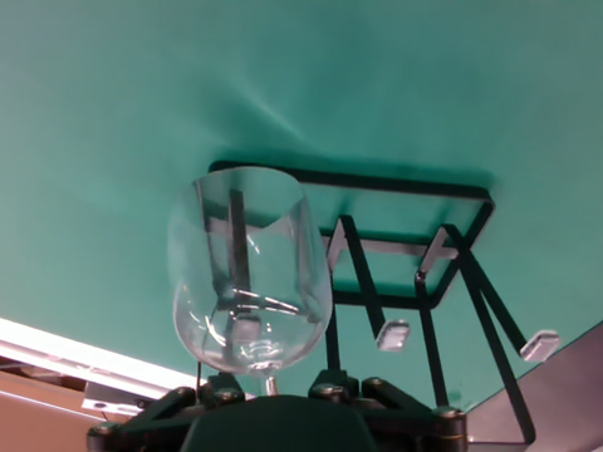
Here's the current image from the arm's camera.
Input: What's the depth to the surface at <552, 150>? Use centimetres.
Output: 38.4 centimetres.
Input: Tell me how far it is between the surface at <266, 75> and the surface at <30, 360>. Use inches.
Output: 14.5 inches.
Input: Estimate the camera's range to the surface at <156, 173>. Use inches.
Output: 14.8 inches.
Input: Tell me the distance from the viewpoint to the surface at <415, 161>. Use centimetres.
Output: 38.1 centimetres.
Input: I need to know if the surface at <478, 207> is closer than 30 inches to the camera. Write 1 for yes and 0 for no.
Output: 1
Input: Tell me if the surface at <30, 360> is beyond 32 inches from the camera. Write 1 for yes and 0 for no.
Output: 0
